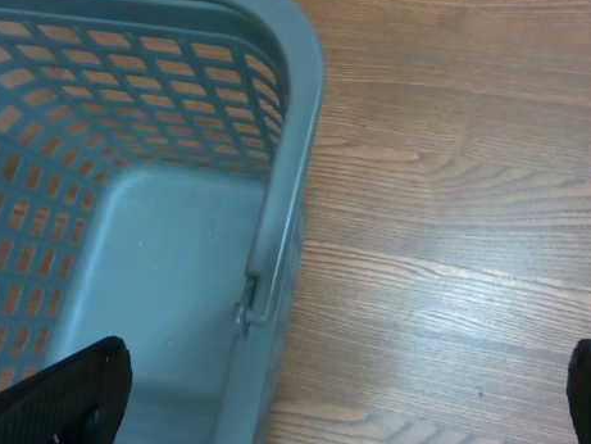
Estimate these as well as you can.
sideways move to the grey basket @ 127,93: Left: 16.9 cm.
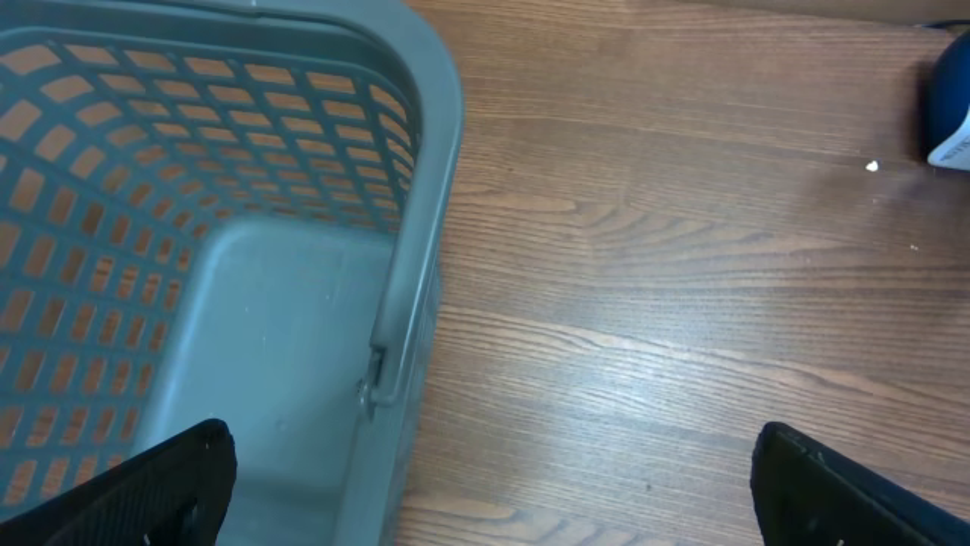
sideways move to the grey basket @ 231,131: Left: 16.6 cm.
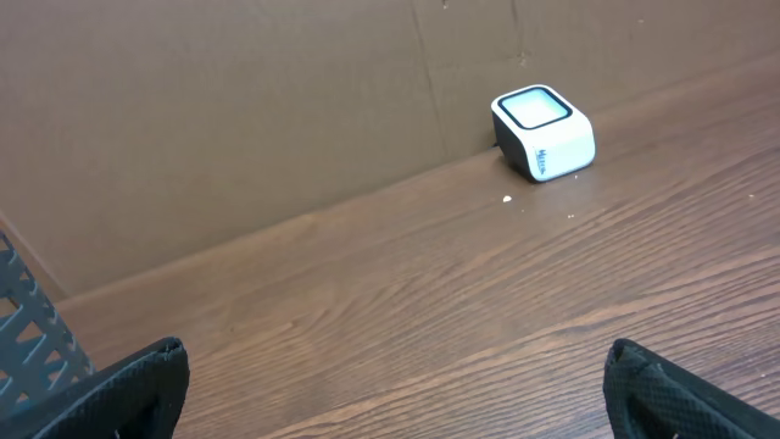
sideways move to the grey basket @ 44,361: Left: 20.8 cm.
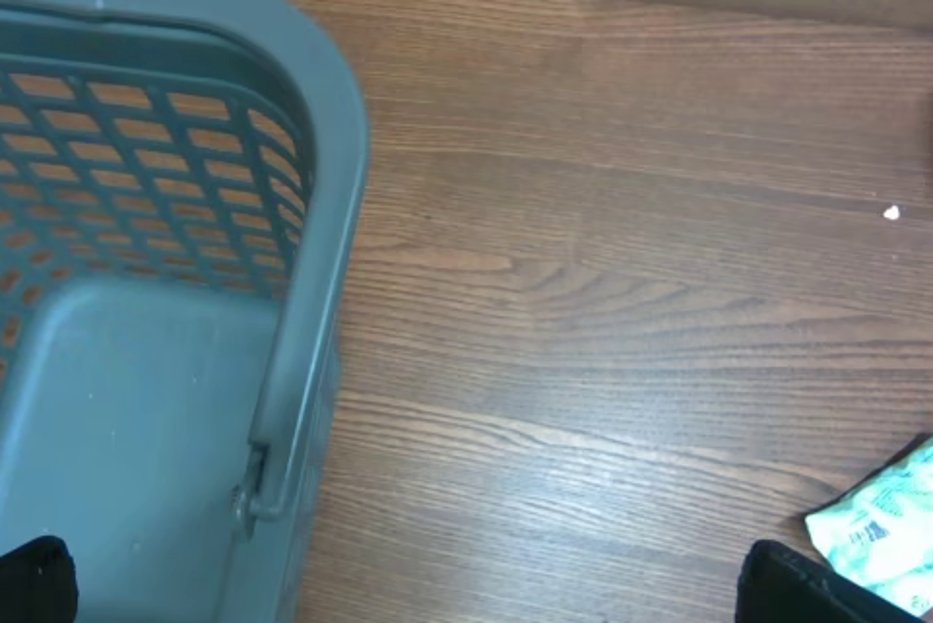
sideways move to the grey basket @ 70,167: Left: 16.6 cm.
